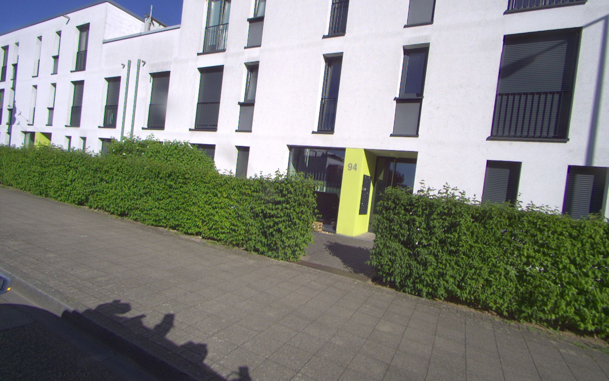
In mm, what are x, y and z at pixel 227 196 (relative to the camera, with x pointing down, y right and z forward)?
(-51, -1627, 6517)

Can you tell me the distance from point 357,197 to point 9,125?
24600mm

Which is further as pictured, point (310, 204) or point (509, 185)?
point (509, 185)

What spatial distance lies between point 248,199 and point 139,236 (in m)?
2.48

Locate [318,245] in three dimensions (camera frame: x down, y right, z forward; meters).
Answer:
(1.06, 0.31, 7.40)

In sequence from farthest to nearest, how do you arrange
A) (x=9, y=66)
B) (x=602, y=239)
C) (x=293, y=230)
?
1. (x=9, y=66)
2. (x=293, y=230)
3. (x=602, y=239)

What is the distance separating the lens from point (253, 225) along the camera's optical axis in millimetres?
6072

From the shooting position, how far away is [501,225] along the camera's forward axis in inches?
164

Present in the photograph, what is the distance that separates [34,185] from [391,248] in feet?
39.5

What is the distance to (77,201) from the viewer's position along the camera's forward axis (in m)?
9.39

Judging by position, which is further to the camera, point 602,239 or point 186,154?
point 186,154

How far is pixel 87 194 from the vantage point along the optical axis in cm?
901

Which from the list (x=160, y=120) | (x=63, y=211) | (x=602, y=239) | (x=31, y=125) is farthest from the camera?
(x=31, y=125)

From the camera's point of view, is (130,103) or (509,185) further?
(130,103)

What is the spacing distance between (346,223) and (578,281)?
5.66 meters

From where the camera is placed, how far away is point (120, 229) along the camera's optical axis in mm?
6942

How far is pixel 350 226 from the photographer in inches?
354

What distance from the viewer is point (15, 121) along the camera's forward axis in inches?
790

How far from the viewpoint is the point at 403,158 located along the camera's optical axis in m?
9.55

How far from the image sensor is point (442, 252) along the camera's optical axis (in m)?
4.54

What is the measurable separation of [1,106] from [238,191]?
2598 cm

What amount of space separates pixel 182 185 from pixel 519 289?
6.49 meters

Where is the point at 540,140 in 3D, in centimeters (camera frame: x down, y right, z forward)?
(-125, 516, 689)
